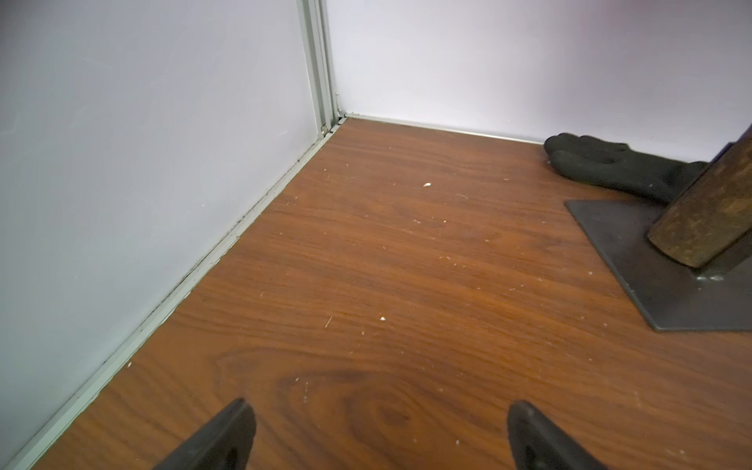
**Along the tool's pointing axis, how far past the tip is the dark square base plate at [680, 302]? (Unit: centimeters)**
I'd say 10.7 centimeters.

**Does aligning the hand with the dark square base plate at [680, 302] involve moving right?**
Yes

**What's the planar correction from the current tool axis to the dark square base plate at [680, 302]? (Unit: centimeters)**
Move 24.0 centimeters to the right and 3.7 centimeters down.

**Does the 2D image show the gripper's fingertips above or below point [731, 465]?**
In the 2D image, the gripper's fingertips are above point [731, 465].

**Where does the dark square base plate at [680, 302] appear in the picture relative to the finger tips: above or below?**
In the picture, the dark square base plate at [680, 302] is above the finger tips.

